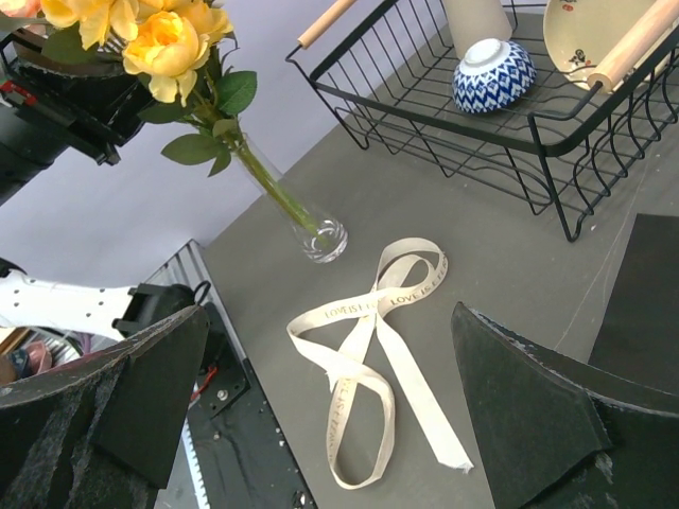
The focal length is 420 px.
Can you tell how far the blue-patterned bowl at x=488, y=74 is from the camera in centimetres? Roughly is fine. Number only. 55
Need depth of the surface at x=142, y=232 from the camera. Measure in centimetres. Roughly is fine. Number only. 79
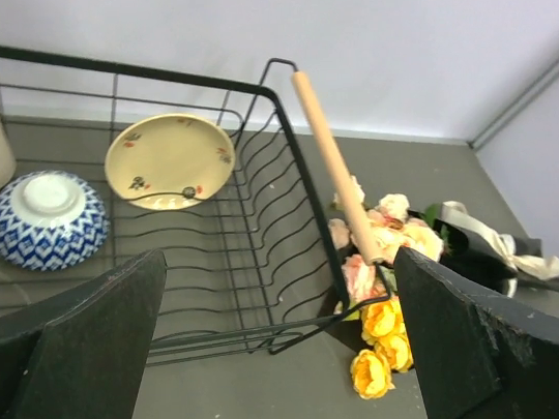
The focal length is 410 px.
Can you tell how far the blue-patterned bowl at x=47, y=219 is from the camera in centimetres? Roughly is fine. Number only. 40
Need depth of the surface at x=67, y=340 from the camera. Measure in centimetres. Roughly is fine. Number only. 8
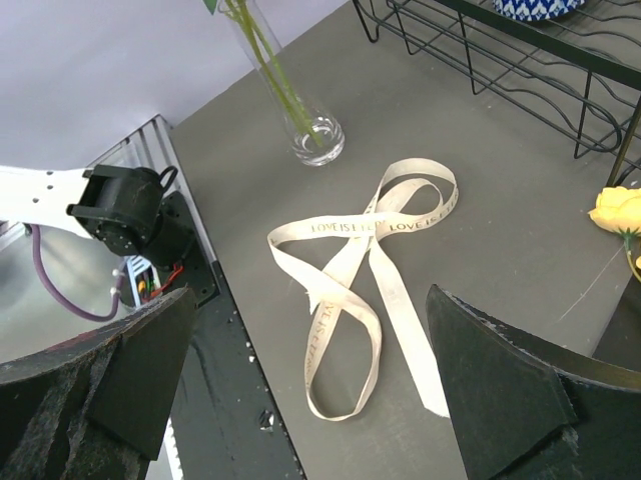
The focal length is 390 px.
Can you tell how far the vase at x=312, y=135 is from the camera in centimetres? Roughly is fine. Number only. 48
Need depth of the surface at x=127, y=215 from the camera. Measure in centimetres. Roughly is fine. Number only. 41
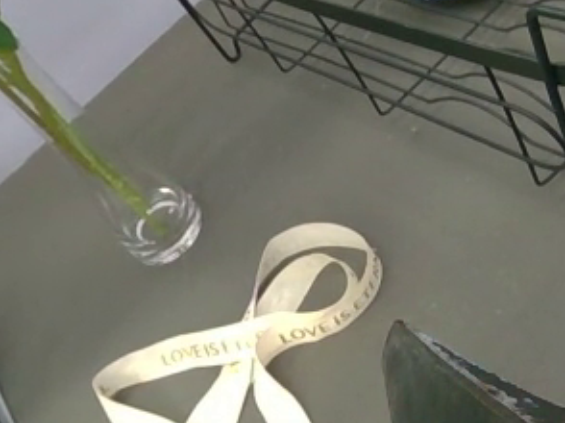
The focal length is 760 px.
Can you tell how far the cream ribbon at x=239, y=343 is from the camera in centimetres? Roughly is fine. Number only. 51
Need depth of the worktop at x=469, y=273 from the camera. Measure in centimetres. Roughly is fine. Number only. 49
